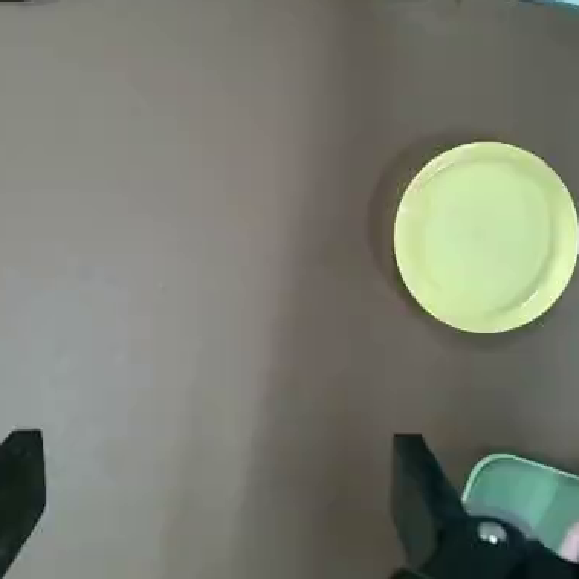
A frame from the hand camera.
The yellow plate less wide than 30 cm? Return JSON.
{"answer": true}

